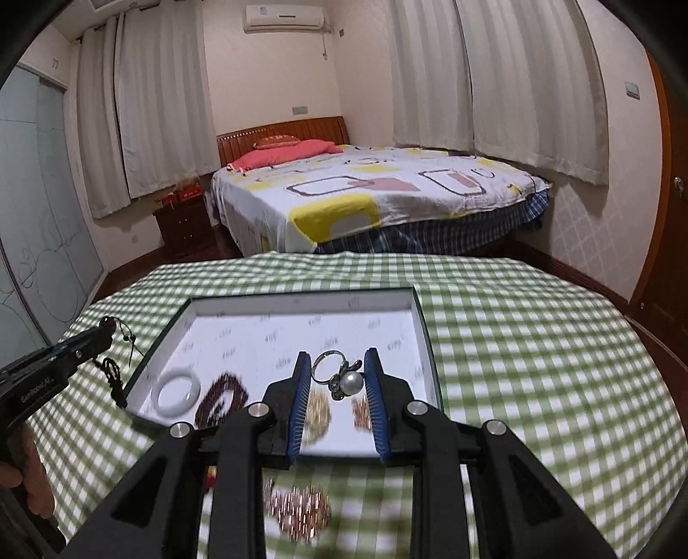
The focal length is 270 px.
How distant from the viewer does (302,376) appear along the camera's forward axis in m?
0.097

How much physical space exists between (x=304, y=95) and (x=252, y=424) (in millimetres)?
2988

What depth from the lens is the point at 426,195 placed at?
68.9 centimetres

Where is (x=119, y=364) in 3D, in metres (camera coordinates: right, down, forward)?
(-0.337, 0.109, 0.297)

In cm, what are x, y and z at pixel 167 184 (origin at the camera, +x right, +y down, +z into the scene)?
(-149.9, -98.6, 185.0)

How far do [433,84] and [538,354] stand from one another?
1866 mm

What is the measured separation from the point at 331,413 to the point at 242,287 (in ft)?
0.936

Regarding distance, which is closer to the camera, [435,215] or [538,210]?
[435,215]

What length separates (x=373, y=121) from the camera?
209.9cm

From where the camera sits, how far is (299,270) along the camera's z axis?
49.0 cm

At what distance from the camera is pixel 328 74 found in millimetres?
2120

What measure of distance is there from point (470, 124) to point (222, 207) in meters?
1.760

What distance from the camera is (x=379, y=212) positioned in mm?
611

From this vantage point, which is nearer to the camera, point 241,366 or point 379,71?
point 241,366

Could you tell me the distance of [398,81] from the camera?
1493 mm

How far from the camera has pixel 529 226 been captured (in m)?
1.229

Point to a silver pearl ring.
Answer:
(340, 378)

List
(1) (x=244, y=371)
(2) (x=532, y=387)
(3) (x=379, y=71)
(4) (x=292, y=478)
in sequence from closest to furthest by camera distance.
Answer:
(4) (x=292, y=478) → (2) (x=532, y=387) → (1) (x=244, y=371) → (3) (x=379, y=71)
